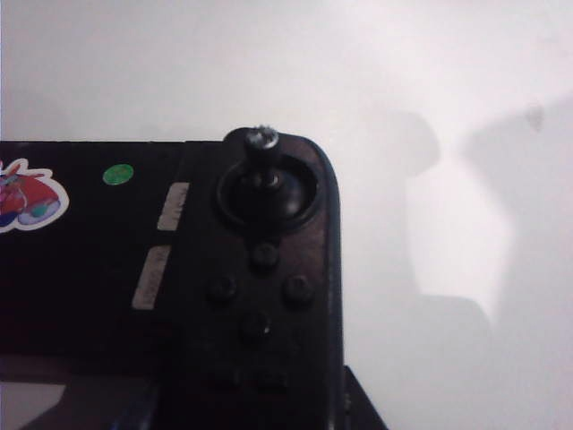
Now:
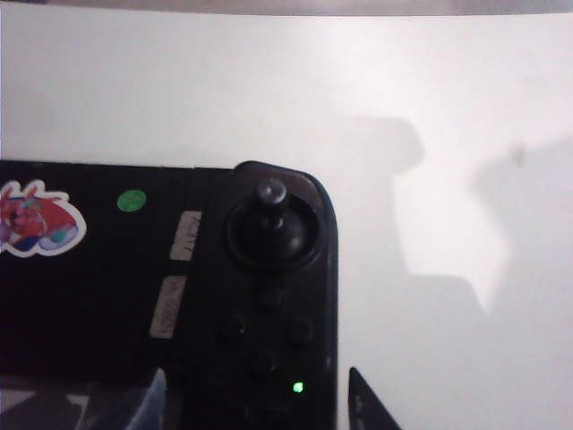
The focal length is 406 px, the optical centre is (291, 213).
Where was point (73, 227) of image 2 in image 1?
[55, 201]
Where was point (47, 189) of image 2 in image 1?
[30, 166]
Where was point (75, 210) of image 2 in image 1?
[58, 185]
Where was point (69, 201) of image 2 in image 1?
[52, 177]
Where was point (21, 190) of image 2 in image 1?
[3, 168]
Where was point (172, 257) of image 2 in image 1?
[159, 228]
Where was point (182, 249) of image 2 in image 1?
[169, 219]
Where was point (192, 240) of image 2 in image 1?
[179, 210]
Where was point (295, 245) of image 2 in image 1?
[292, 207]
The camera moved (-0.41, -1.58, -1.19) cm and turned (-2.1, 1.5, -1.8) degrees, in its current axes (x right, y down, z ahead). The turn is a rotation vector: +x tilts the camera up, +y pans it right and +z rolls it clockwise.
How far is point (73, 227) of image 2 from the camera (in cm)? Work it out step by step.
Same point in image 1: (55, 201)
Lens distortion: small
With the camera's turn undone = (55, 201) rotated by (2.1, -1.5, 1.8) degrees = (41, 178)
Disparity in y = 178 − 227 = -49 px
Pixels from centre = 178 − 213 = -35 px
Depth = (focal length × move down − pixels from centre × move ahead) ÷ disparity = (406 × (-1.58) − (-35) × (-1.19)) ÷ (-49) = (-641.48 − 41.65) ÷ (-49) = -683.13 ÷ (-49) = 13.9 cm
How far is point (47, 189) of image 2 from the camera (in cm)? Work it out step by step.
Same point in image 1: (30, 166)
Lens distortion: small
With the camera's turn undone = (30, 166) rotated by (2.1, -1.5, 1.8) degrees = (15, 141)
Disparity in y = 141 − 189 = -48 px
Pixels from centre = 141 − 213 = -72 px
Depth = (focal length × move down − pixels from centre × move ahead) ÷ disparity = (406 × (-1.58) − (-72) × (-1.19)) ÷ (-48) = (-641.48 − 85.68) ÷ (-48) = -727.16 ÷ (-48) = 15.1 cm
